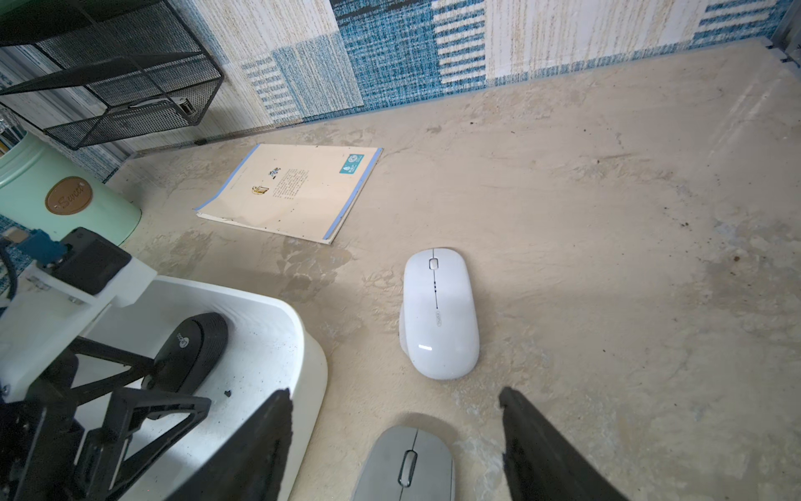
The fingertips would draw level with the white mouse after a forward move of 0.121 m.
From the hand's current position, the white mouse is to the right.
